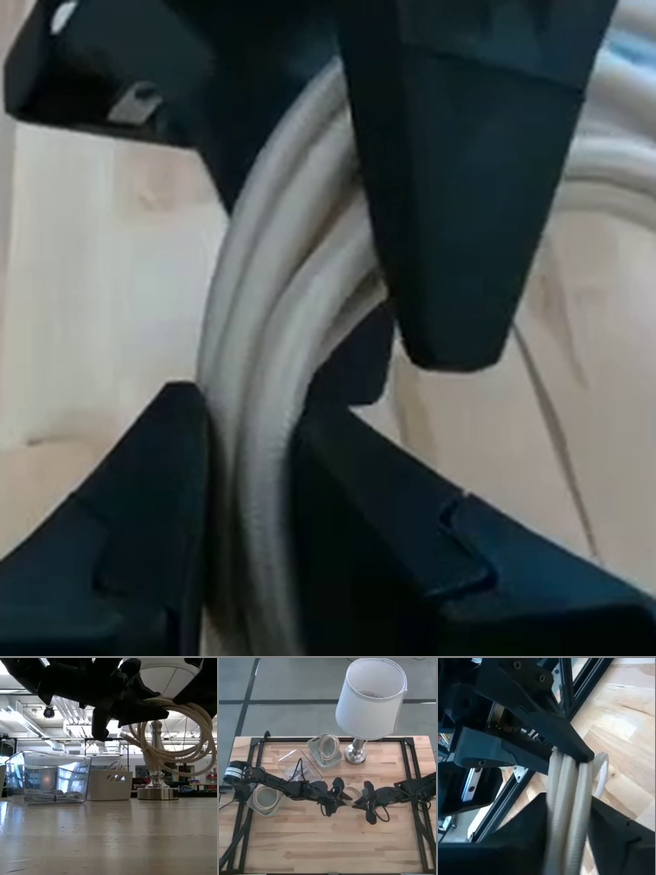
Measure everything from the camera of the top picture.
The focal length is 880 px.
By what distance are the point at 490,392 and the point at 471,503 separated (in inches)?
8.45

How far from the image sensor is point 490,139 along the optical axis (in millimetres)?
87

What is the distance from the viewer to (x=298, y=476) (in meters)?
0.093

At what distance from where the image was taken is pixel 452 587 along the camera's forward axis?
0.210ft

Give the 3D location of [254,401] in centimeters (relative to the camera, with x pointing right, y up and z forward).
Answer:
(-0.8, -0.8, 9.3)

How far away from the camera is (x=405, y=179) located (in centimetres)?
8.8

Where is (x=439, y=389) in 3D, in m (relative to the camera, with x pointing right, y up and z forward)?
(0.033, -0.019, 0.291)

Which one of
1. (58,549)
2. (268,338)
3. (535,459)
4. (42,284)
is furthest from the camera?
(42,284)

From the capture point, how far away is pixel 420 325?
0.095 metres

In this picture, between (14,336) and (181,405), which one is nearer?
(181,405)

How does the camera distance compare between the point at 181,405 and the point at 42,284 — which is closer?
the point at 181,405

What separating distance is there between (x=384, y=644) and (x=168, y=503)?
0.020 m

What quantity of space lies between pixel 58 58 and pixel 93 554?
0.118m

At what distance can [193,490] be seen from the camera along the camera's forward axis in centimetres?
7.6

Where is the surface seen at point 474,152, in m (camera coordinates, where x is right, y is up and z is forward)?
(0.014, 0.017, 0.088)

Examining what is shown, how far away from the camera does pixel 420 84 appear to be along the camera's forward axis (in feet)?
0.275

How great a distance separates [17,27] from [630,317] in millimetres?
307

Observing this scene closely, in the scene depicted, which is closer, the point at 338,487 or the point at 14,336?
the point at 338,487

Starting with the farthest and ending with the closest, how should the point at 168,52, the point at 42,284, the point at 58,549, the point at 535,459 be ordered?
the point at 42,284 → the point at 535,459 → the point at 168,52 → the point at 58,549

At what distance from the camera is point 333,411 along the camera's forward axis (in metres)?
0.098

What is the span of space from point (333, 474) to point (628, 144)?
0.161 feet

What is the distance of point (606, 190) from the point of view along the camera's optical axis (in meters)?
0.101
